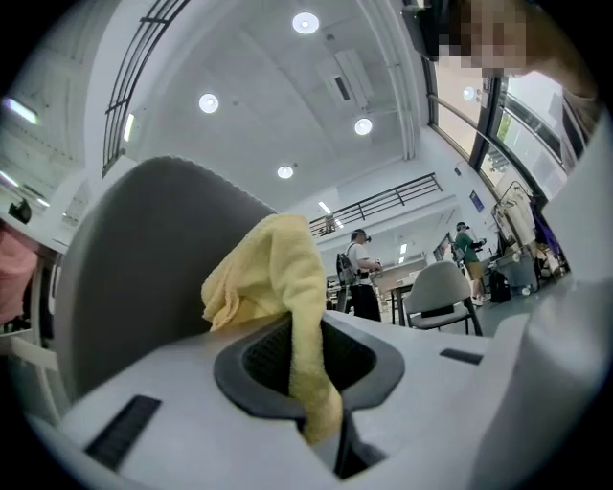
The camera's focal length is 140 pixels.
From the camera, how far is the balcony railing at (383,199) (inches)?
174
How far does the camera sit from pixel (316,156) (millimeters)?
5438
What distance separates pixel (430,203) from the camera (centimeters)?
326
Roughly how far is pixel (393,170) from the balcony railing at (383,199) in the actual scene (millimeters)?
1371
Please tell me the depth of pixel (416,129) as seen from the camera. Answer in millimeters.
3250
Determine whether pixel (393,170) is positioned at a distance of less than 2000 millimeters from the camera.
no
